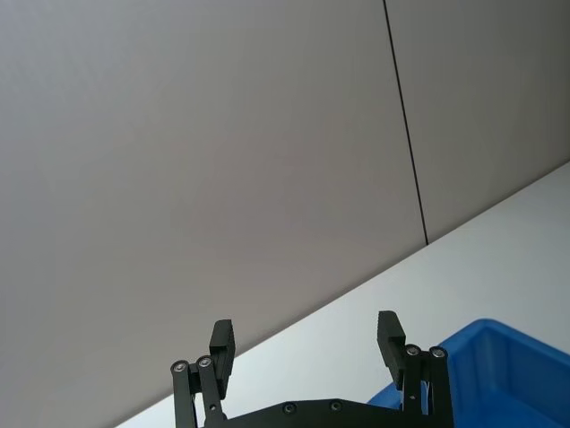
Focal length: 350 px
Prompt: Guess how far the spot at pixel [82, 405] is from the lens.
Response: roughly 39 cm

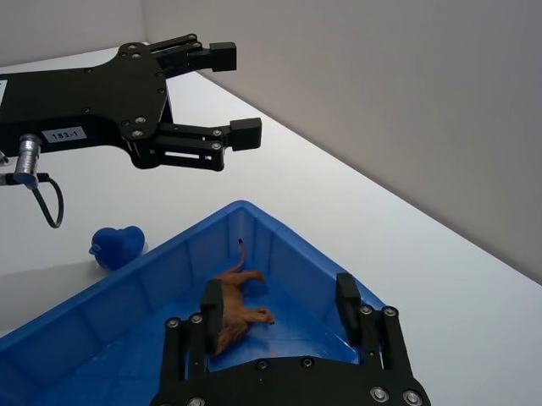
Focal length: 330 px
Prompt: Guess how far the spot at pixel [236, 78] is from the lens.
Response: roughly 64 cm

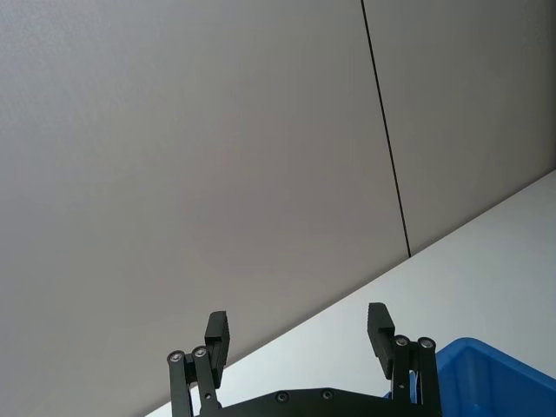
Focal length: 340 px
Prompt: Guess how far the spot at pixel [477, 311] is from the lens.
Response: roughly 41 cm

